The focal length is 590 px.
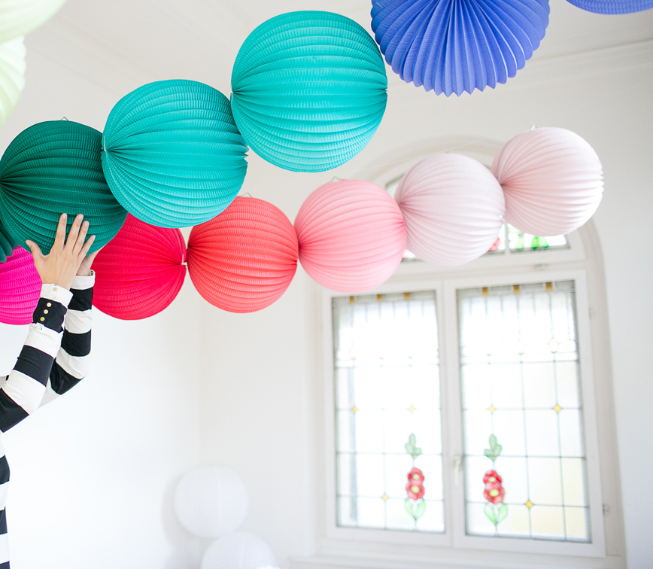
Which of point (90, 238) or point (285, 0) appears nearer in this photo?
point (90, 238)

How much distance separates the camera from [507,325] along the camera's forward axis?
3.22 m

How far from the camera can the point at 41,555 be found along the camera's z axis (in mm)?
2469

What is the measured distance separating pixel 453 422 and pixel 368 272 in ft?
5.74

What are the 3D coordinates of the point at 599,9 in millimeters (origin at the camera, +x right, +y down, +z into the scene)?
(568, -571, 1231)

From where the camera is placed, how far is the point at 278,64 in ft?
4.23

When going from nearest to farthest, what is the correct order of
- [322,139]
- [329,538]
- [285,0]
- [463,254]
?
[322,139], [463,254], [285,0], [329,538]

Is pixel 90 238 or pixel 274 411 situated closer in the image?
pixel 90 238

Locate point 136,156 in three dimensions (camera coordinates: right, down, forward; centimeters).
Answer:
(-43, -29, 134)

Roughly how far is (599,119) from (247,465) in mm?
2700

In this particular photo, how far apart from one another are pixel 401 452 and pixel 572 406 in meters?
0.94

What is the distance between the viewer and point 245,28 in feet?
9.71

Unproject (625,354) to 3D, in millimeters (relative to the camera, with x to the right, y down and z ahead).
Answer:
(1458, 343, 2889)

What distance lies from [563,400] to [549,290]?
1.89ft

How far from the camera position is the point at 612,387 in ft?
9.50

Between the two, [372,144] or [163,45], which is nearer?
[163,45]

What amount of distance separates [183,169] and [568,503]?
8.63 ft

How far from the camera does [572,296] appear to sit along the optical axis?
314 cm

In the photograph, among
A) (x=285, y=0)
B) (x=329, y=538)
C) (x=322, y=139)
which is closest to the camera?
(x=322, y=139)

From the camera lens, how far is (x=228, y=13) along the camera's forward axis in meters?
2.83

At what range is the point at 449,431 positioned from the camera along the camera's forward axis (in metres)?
3.22

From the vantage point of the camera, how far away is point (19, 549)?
2.38 metres

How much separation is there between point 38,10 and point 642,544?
10.1ft
